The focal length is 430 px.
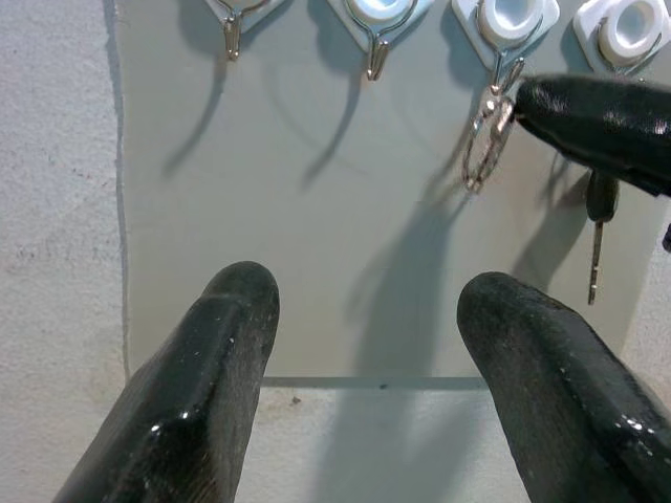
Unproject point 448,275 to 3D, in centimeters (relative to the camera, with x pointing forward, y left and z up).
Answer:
(24.7, -6.2, -1.4)

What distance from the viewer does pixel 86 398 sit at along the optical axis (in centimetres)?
24.8

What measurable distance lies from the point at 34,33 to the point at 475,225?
232mm

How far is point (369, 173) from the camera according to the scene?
0.22 m

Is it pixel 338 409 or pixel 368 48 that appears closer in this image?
pixel 368 48

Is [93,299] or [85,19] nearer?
[85,19]

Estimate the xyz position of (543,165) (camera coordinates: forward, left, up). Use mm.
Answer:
(232, -111, 47)

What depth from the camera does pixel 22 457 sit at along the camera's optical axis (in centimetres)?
25.5

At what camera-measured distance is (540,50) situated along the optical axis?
0.705ft

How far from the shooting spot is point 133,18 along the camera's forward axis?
191 mm

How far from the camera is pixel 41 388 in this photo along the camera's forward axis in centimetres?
24.2

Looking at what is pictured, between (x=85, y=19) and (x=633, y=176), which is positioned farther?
(x=85, y=19)

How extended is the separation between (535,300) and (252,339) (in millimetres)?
53

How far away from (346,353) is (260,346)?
17.5 cm

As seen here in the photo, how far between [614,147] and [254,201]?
0.16m

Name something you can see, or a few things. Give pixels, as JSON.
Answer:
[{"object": "key ring", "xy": [484, 151]}]

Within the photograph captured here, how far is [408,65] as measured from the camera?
0.21 meters

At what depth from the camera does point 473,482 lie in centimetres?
30.9
